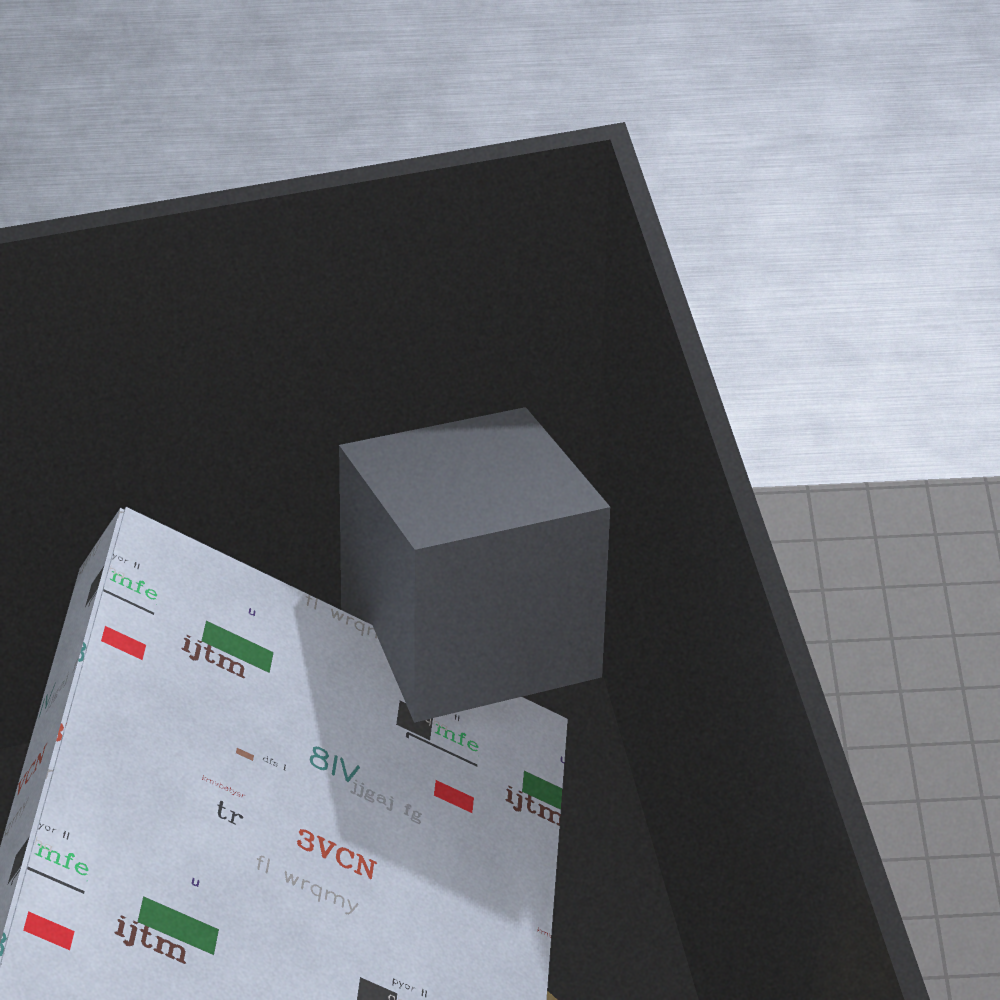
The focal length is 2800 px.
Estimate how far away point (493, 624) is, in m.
0.64
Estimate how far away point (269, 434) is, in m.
0.73
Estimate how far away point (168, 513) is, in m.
0.75
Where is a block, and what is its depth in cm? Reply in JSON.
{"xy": [474, 560], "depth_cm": 62.4}
